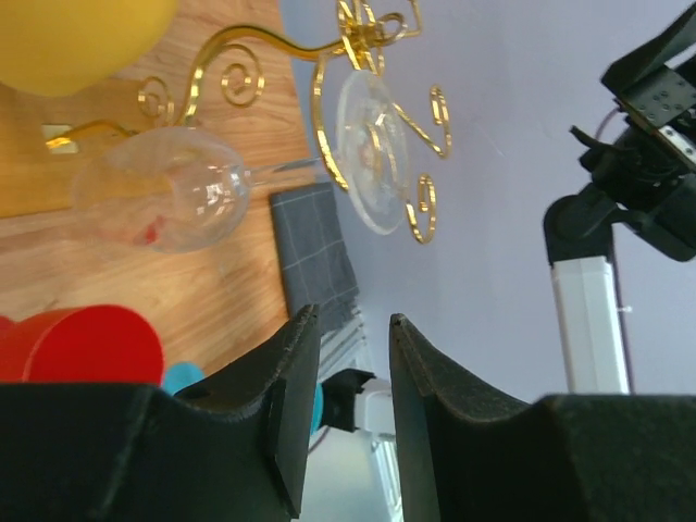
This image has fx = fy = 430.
Query: Tell me: pixel [14, 377] or pixel [607, 343], which is nearer the camera?
Result: Pixel [14, 377]
Query: Camera-to-pixel [270, 507] range (m)? Round it.
Result: ~0.08 m
Query: Work out which of pixel [77, 38] and pixel [429, 295] is closer to the camera.
Result: Pixel [77, 38]
Query: Camera-to-pixel [456, 301] range (m)? Round it.
Result: ~0.81 m
